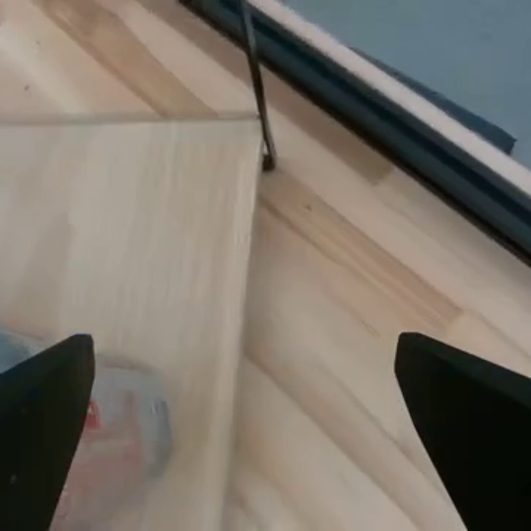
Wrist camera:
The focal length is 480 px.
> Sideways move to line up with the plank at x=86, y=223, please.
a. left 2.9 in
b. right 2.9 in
a
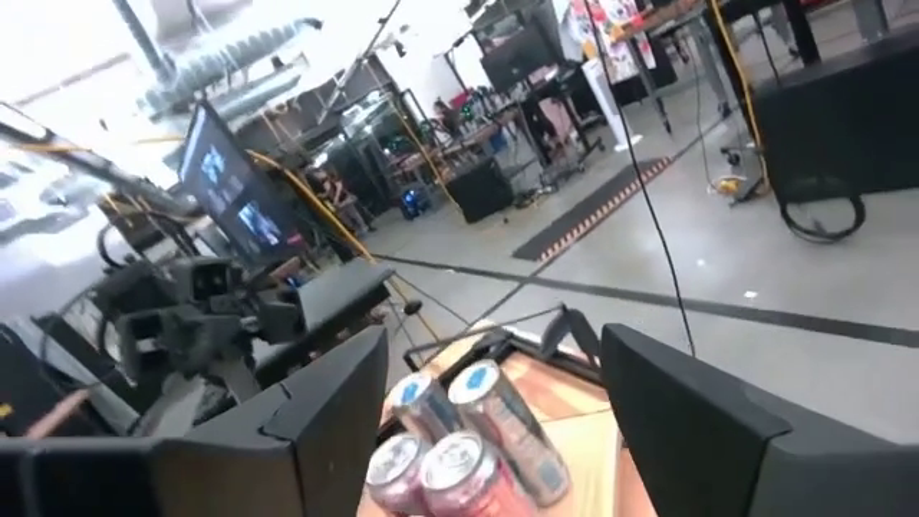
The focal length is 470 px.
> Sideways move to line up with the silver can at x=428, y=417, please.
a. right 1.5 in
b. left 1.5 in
b
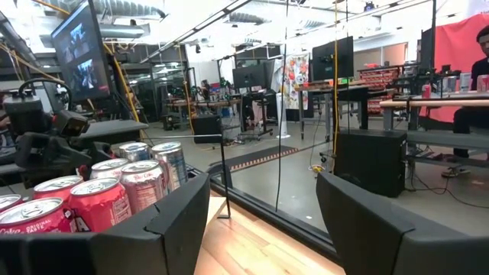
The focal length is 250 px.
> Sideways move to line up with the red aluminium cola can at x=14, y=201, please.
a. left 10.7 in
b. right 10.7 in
a
